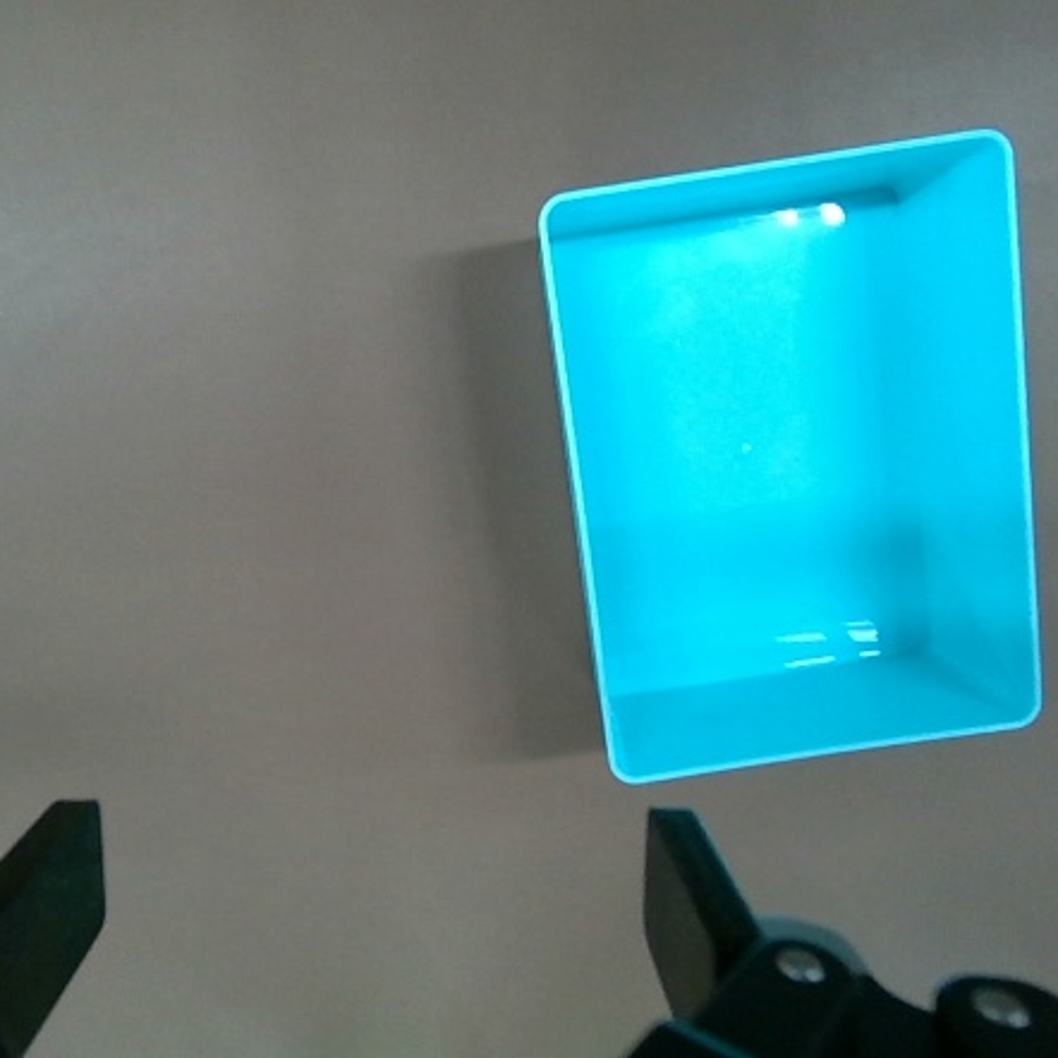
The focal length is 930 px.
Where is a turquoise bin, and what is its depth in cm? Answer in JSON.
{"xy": [791, 333], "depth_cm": 57.6}
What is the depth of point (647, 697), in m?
0.61
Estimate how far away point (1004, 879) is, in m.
0.63
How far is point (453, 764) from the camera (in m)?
0.62
